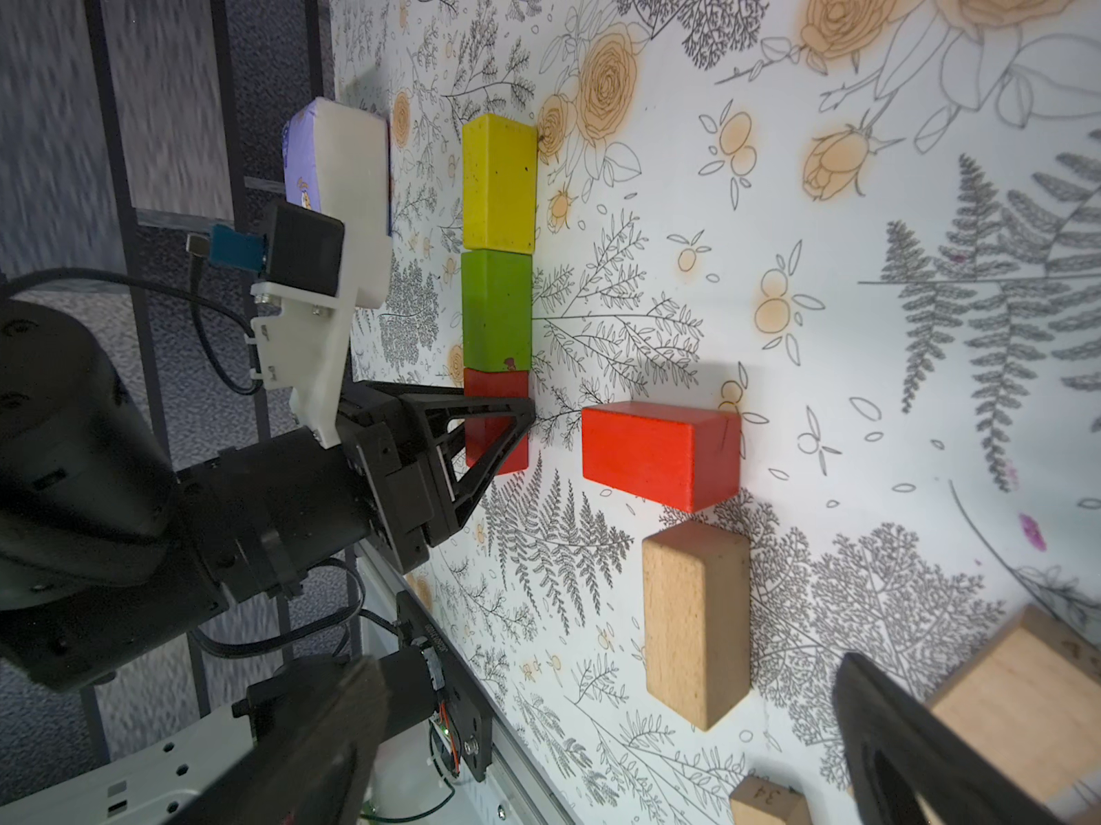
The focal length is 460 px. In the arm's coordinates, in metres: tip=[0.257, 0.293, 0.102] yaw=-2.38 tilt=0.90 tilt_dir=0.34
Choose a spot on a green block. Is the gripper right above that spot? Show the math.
Green block: at (497, 273)
Going straight down, the gripper lands at: (815, 552)
Offset right in the image ≈ -0.164 m
Offset up in the image ≈ 0.100 m
Image right, in the arm's axes = (cos(yaw), sin(yaw)) = (cos(-2.38), sin(-2.38)) = (-0.724, -0.690)
Image up, in the arm's axes = (-sin(yaw), cos(yaw)) = (0.690, -0.724)
Move = offset right × image right + offset up × image up = -0.164 × (-0.724, -0.690) + 0.100 × (0.690, -0.724) = (0.188, 0.041) m
Goal = tip + move = (0.257, 0.293) + (0.188, 0.041) = (0.445, 0.334) m
Length of the move = √(0.188² + 0.041²) = 0.192 m
Lined up (within 0.02 m)? 0.192 ≥ 0.02, so no
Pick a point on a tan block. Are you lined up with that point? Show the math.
Tan block: at (694, 557)
Going straight down, the gripper lands at: (815, 552)
Offset right in the image ≈ -0.028 m
Offset up in the image ≈ -0.003 m
Image right, in the arm's axes = (cos(yaw), sin(yaw)) = (cos(-2.38), sin(-2.38)) = (-0.724, -0.690)
Image up, in the arm's axes = (-sin(yaw), cos(yaw)) = (0.690, -0.724)
Move = offset right × image right + offset up × image up = -0.028 × (-0.724, -0.690) + (-0.003) × (0.690, -0.724) = (0.018, 0.021) m
Goal = tip + move = (0.257, 0.293) + (0.018, 0.021) = (0.275, 0.314) m
Length of the move = √(0.018² + 0.021²) = 0.028 m
Lined up (within 0.02 m)? 0.028 ≥ 0.02, so no
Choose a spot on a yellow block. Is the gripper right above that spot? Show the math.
Yellow block: at (497, 139)
Going straight down, the gripper lands at: (815, 552)
Offset right in the image ≈ -0.157 m
Offset up in the image ≈ 0.160 m
Image right, in the arm's axes = (cos(yaw), sin(yaw)) = (cos(-2.38), sin(-2.38)) = (-0.724, -0.690)
Image up, in the arm's axes = (-sin(yaw), cos(yaw)) = (0.690, -0.724)
Move = offset right × image right + offset up × image up = -0.157 × (-0.724, -0.690) + 0.160 × (0.690, -0.724) = (0.224, -0.008) m
Goal = tip + move = (0.257, 0.293) + (0.224, -0.008) = (0.481, 0.285) m
Length of the move = √(0.224² + (-0.008)²) = 0.224 m
Lined up (within 0.02 m)? 0.224 ≥ 0.02, so no
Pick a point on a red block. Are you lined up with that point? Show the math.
Red block: at (662, 451)
Going straight down, the gripper lands at: (815, 552)
Offset right in the image ≈ -0.041 m
Offset up in the image ≈ 0.029 m
Image right, in the arm's axes = (cos(yaw), sin(yaw)) = (cos(-2.38), sin(-2.38)) = (-0.724, -0.690)
Image up, in the arm's axes = (-sin(yaw), cos(yaw)) = (0.690, -0.724)
Move = offset right × image right + offset up × image up = -0.041 × (-0.724, -0.690) + 0.029 × (0.690, -0.724) = (0.050, 0.007) m
Goal = tip + move = (0.257, 0.293) + (0.050, 0.007) = (0.307, 0.300) m
Length of the move = √(0.050² + 0.007²) = 0.050 m
Lined up (within 0.02 m)? 0.050 ≥ 0.02, so no
